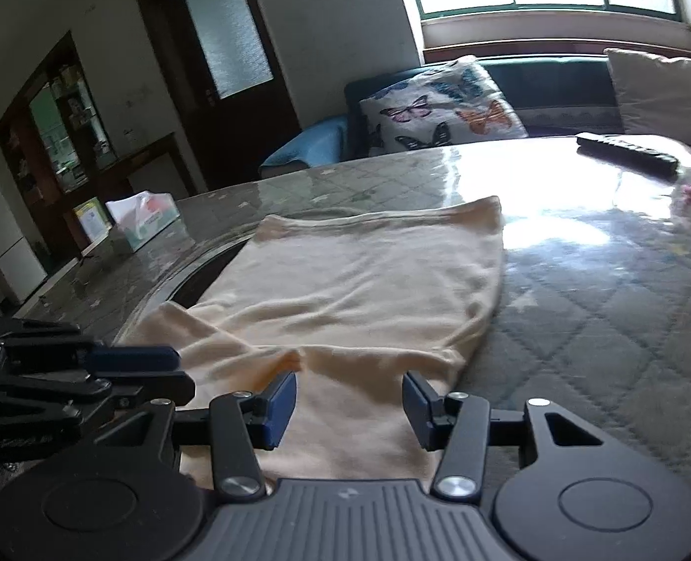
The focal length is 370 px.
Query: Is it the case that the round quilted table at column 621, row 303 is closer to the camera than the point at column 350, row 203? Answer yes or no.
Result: Yes
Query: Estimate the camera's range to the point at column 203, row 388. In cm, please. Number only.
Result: 22.0
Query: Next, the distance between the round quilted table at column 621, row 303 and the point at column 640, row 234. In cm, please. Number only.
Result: 10.4
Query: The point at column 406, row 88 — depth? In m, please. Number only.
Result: 1.466
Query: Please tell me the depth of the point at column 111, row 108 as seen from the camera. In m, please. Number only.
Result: 2.225
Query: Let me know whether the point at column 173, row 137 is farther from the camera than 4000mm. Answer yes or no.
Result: No
